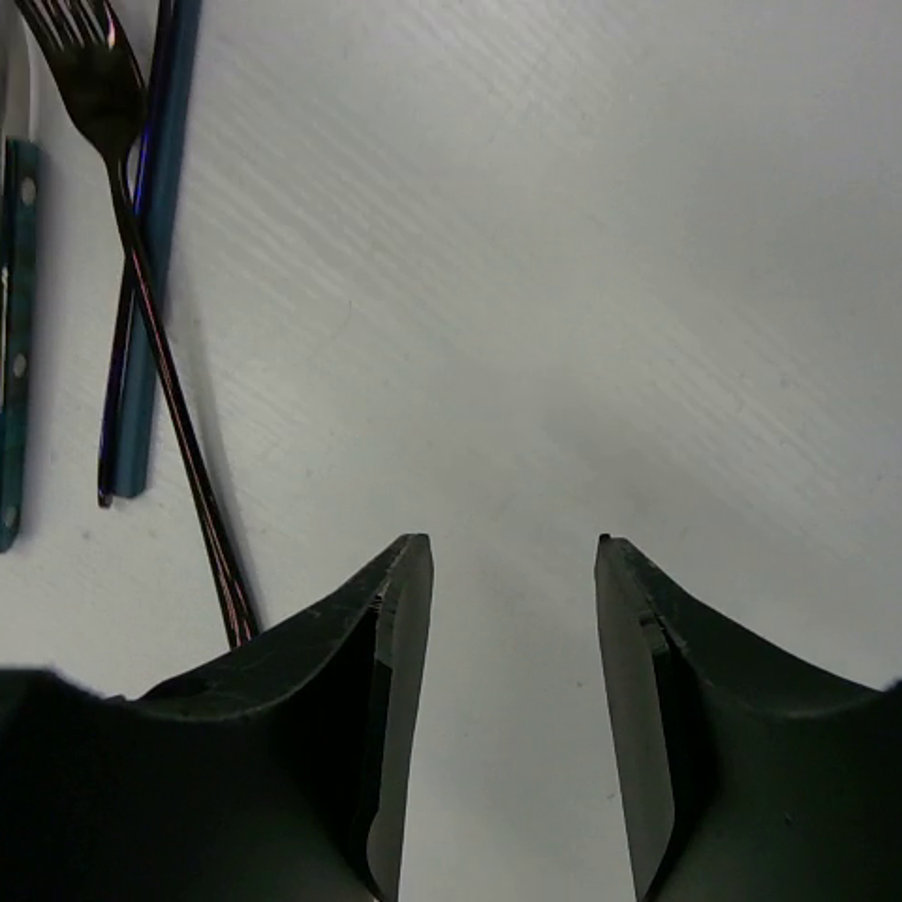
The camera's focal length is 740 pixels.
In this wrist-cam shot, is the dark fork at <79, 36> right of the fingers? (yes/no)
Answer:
No
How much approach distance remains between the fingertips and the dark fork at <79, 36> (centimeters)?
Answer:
10.7
